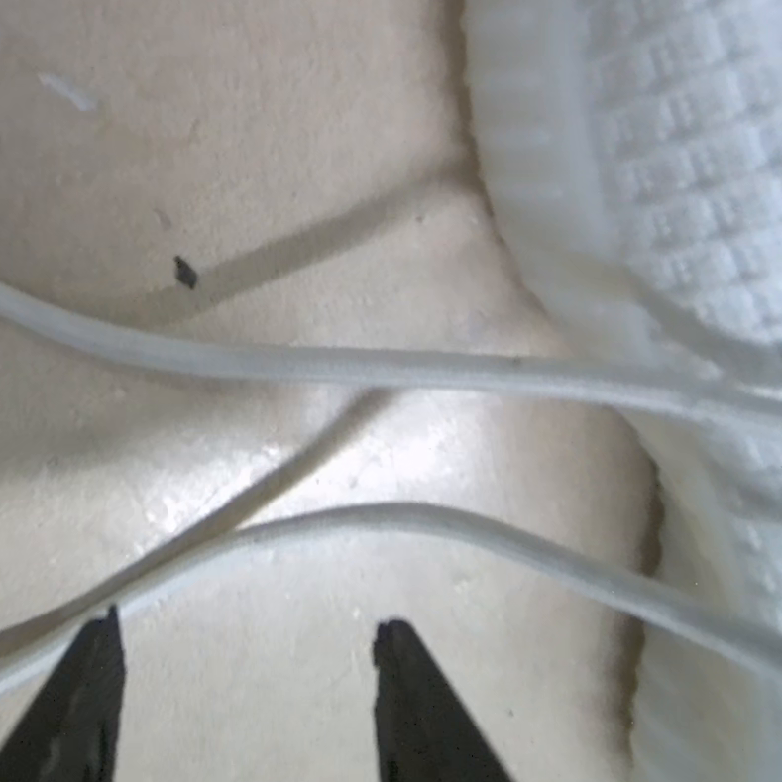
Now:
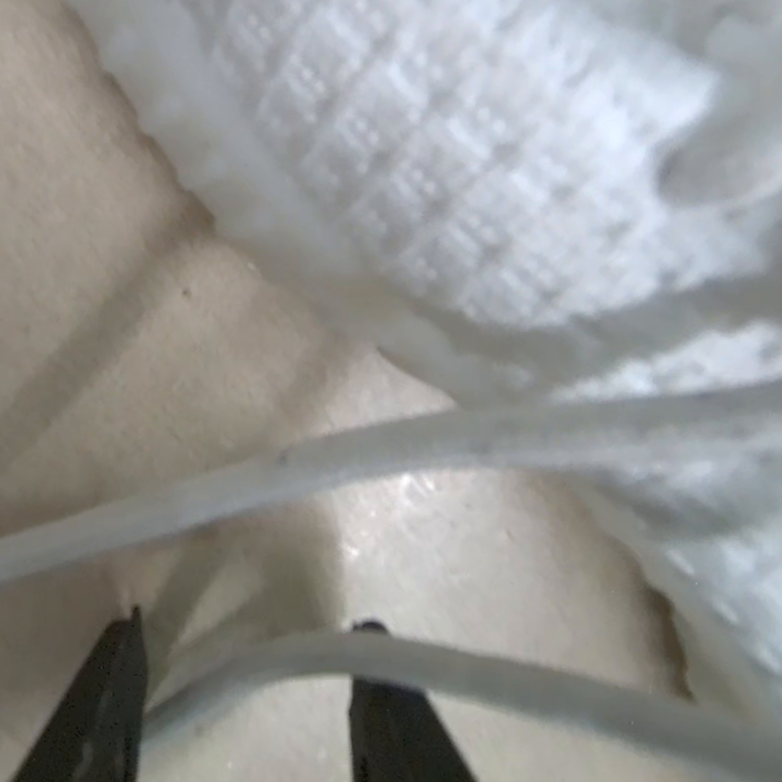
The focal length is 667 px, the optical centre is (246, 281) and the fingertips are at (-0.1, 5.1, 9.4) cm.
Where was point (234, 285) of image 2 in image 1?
[455, 229]
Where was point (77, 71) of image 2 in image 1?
[421, 15]
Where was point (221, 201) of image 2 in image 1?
[521, 164]
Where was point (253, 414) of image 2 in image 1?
[425, 332]
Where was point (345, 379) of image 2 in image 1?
[504, 332]
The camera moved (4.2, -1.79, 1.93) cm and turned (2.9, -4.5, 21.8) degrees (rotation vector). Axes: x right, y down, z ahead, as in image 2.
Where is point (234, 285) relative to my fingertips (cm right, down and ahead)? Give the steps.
Same point in image 1: (455, 229)
Lens distortion: small
Corrected for the turn = (455, 229) rotated by (-2.9, 4.5, -21.8) degrees = (482, 176)
Disparity in x = 482 - 234 = 248 px
Pixels from centre = 482 - 246 = 236 px
Depth = (focal length · move right - pixels from centre · move ahead) / disparity = (667 · 4.2 - 236 · 1.93) / 248 = (2801.4 - 455.48) / 248 = 2345.92 / 248 = 9.5 cm
Right of the camera = (x - centre x) · depth / focal length = (234 - 246) · 9.5 / 667 = -0.2 cm
Down from the camera = (y - centre y) · depth / focal length = (285 - 281) · 9.5 / 667 = 0.1 cm
From the fingertips = (right, down, depth) - fingertips = (-0.2, 0.1, 9.5) - (-0.1, 5.1, 9.4) = (-0.1, -5.0, 0.1) cm
Would closing now pinch that exact spot? no
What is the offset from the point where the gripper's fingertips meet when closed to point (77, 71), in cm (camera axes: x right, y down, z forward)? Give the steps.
Same point in image 1: (421, 15)
Lens distortion: small
Corrected for the turn = (421, 15) rotated by (-2.9, 4.5, -21.8) degrees = (367, -7)
Disparity in x = 367 - 77 = 290 px
Pixels from centre = 367 - 246 = 121 px
Depth = (focal length · move right - pixels from centre · move ahead) / disparity = (667 · 4.2 - 121 · 1.93) / 290 = (2801.4 - 233.53) / 290 = 2567.87 / 290 = 8.9 cm
Right of the camera ≈ -2.2 cm
Down from the camera ≈ -2.6 cm
From the fingertips = (right, down, depth) - fingertips = (-2.2, -2.6, 8.9) - (-0.1, 5.1, 9.4) = (-2.1, -7.7, -0.5) cm
Would closing now pinch that exact spot? no
